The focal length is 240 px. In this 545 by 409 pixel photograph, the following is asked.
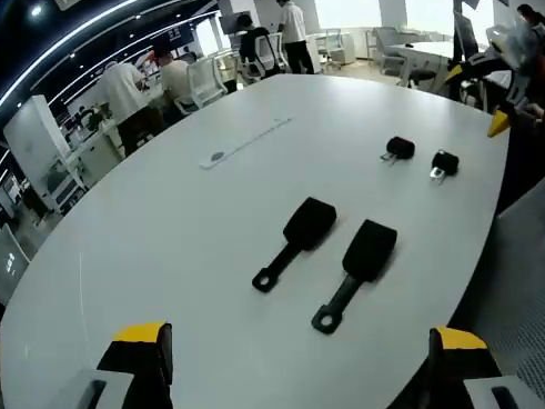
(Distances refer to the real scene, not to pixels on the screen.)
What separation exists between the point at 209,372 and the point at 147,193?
20.09 inches

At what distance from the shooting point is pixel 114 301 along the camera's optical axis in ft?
1.18

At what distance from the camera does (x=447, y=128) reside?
0.44m

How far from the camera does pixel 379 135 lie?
48.1cm

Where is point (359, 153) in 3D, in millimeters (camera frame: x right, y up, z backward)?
(174, 105, -448)

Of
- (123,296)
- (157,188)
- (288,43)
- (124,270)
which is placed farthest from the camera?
(288,43)

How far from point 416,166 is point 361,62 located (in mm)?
4183

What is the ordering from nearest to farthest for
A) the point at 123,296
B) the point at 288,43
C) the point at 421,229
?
the point at 421,229 < the point at 123,296 < the point at 288,43

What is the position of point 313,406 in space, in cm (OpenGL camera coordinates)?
(3.6, -21.4, -17.9)

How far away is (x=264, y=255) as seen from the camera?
341 mm

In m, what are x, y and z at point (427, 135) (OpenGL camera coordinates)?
(0.349, 0.165, -0.437)

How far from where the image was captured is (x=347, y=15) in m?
3.19

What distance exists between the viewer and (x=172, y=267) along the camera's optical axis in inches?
14.89

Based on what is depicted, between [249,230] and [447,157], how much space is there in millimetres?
389

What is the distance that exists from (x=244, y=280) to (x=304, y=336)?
118mm

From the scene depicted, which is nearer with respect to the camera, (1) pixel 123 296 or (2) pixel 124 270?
(1) pixel 123 296

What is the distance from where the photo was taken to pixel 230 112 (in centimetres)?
84.4

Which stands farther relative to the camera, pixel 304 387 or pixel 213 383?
pixel 213 383

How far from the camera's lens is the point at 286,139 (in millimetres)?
563

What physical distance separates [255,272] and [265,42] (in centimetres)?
343.7

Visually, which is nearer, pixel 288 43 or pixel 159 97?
pixel 159 97

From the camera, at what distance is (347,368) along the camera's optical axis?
0.656 feet

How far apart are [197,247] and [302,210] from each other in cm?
19.5
